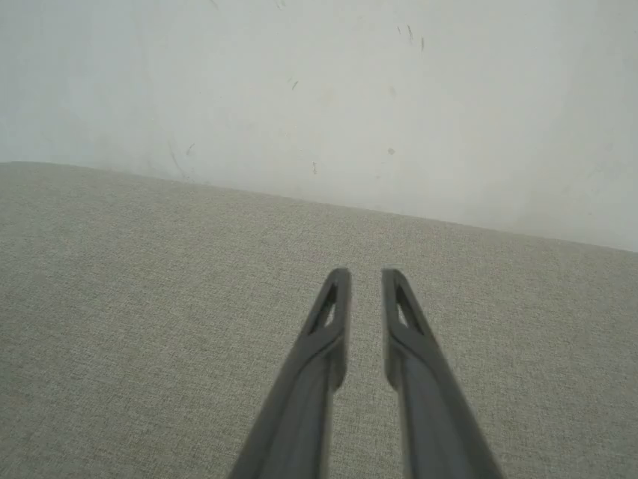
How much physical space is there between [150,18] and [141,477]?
594 mm

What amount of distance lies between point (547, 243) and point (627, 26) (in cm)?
27.4

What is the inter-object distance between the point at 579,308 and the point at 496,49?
0.332m

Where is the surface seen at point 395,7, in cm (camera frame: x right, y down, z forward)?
(9.5, -29.6, 45.2)

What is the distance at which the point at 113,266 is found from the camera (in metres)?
0.362

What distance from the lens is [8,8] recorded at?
2.069 ft

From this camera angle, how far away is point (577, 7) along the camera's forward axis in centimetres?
38.6

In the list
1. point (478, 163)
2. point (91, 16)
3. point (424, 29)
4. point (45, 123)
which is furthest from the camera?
point (45, 123)

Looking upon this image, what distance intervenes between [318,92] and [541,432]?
0.492 metres

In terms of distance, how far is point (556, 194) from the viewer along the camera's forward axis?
518mm

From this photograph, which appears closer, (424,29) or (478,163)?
(424,29)

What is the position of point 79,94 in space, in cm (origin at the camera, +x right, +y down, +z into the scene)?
(-41.8, -25.4, 68.5)

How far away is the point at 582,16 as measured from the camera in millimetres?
390

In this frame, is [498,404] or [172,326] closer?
[498,404]

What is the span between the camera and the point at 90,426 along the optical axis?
244 mm

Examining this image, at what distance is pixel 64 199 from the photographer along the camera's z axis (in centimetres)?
48.5

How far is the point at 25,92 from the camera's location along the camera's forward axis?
0.721 metres

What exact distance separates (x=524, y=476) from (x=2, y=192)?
638 mm

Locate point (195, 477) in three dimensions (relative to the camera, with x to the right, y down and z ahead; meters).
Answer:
(-0.070, 0.136, 0.220)

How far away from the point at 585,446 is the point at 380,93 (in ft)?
1.525

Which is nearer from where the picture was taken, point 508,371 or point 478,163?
point 508,371

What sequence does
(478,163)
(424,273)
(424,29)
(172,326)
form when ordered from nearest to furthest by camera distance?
(172,326) → (424,273) → (424,29) → (478,163)

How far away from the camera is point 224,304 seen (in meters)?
0.320
